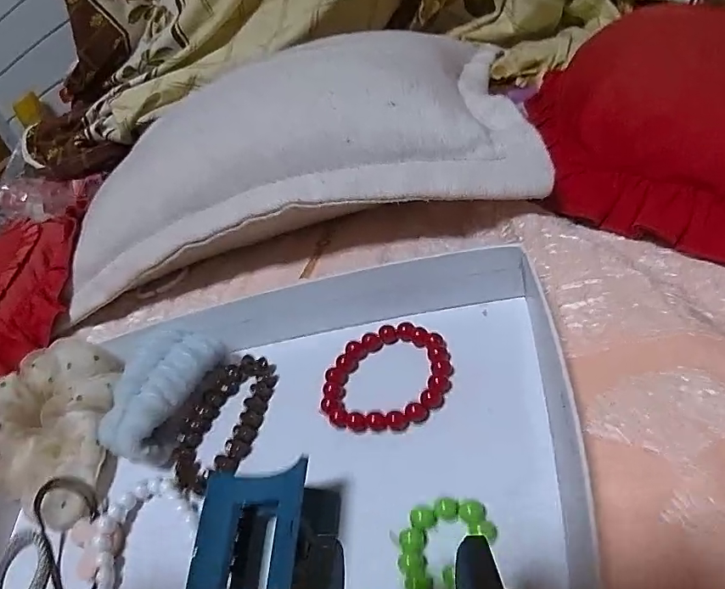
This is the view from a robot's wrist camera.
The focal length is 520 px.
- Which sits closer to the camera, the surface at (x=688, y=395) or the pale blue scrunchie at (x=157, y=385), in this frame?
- the surface at (x=688, y=395)
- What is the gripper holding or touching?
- Nothing that can be clearly seen
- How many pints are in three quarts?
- There are six pints in three quarts.
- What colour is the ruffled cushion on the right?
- Bright red
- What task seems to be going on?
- A gripper seems to be sorting or picking up bracelets and hair accessories in a shallow white box.
